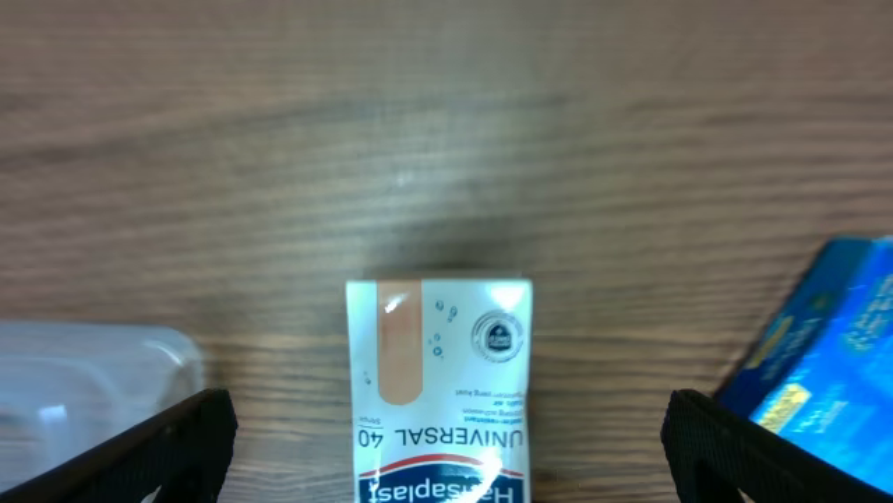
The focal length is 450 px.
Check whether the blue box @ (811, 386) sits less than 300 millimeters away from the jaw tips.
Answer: yep
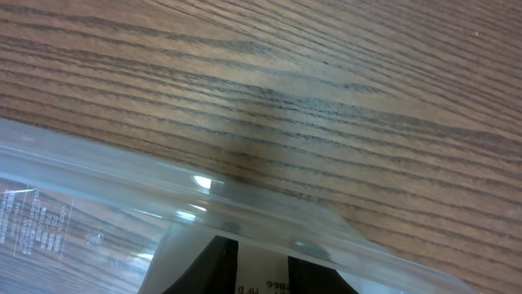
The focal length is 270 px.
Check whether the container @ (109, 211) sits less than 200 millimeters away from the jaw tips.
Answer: yep
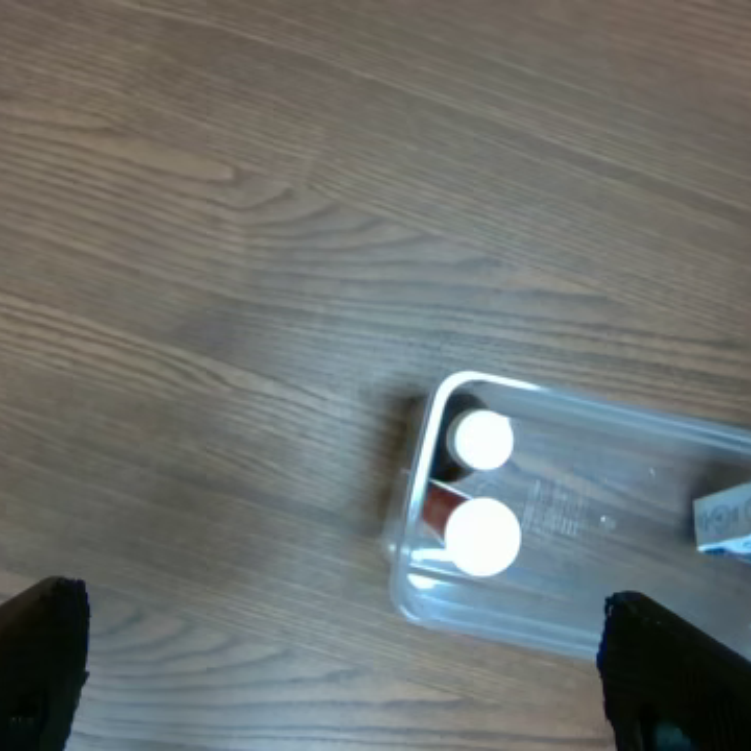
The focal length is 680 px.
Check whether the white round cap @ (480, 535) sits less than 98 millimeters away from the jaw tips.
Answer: nope
